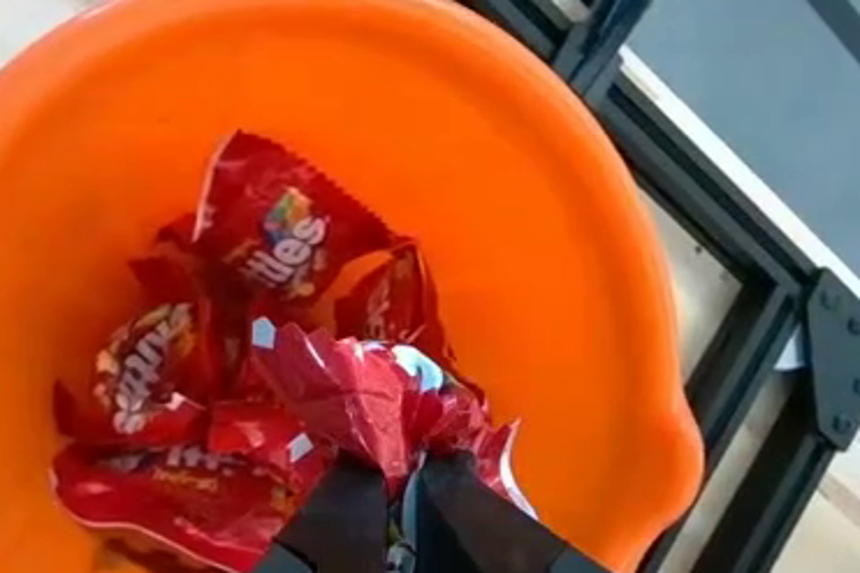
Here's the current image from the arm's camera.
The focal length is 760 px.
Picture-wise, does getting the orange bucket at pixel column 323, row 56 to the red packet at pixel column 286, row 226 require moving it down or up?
Down
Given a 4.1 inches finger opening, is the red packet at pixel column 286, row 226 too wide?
No
